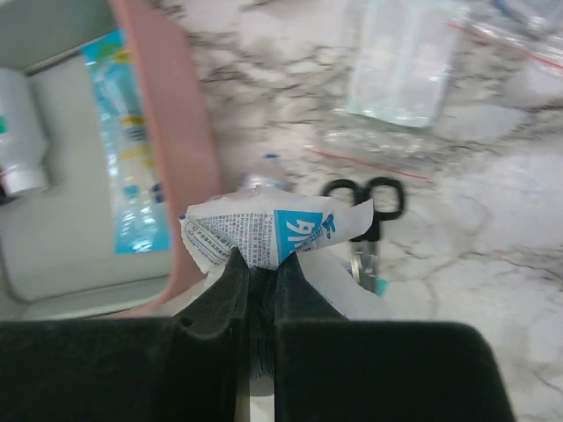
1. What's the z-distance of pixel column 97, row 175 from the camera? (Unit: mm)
301 mm
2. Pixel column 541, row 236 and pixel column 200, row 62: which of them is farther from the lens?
pixel column 200, row 62
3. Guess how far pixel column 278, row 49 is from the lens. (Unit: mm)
266 mm
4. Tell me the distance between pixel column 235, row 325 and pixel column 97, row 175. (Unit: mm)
282 mm
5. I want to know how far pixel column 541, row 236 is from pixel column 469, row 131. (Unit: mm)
89 mm
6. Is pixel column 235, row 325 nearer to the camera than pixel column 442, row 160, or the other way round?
pixel column 235, row 325
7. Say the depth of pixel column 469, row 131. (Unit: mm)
241 mm
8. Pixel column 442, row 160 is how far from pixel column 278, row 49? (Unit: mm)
149 mm
